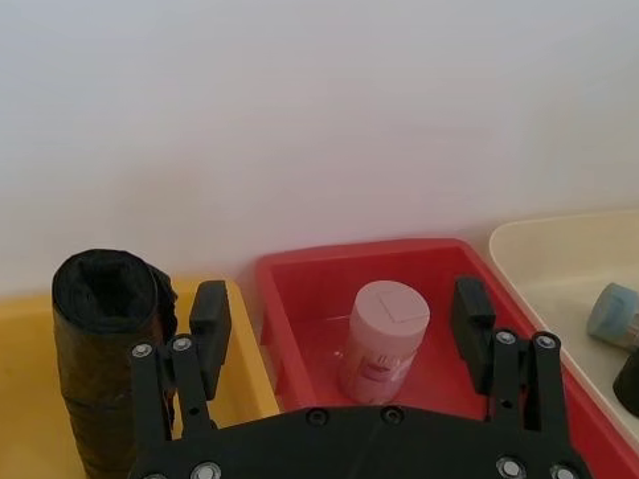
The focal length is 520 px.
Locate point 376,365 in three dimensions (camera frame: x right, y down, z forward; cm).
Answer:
(3.9, 8.6, 35.1)

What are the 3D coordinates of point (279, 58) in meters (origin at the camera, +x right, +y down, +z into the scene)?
(-0.023, -0.104, 0.302)

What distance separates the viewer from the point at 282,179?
13.85 inches

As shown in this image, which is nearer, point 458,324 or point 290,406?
point 458,324

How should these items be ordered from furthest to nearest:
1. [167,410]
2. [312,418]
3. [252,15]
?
[252,15], [167,410], [312,418]

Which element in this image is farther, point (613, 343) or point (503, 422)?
point (613, 343)

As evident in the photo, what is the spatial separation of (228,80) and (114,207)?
10.0 cm

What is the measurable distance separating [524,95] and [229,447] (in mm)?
366

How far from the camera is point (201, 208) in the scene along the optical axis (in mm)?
337

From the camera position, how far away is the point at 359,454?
0.108 m

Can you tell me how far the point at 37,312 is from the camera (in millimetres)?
323

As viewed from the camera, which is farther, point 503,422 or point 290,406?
point 290,406

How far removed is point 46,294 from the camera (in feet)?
1.098

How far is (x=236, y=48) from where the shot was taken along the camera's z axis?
28.7cm

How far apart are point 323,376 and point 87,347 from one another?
0.221 meters

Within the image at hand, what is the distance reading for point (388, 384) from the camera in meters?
0.364

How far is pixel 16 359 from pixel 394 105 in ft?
0.983

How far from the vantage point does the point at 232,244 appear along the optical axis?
0.365 m

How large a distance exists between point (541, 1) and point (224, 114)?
22.6cm

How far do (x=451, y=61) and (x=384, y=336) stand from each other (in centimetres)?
18.9

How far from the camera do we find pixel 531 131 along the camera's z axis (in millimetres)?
421

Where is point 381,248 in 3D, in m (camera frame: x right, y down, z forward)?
(0.050, 0.007, 0.422)

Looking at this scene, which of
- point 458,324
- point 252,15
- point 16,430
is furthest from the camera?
point 16,430
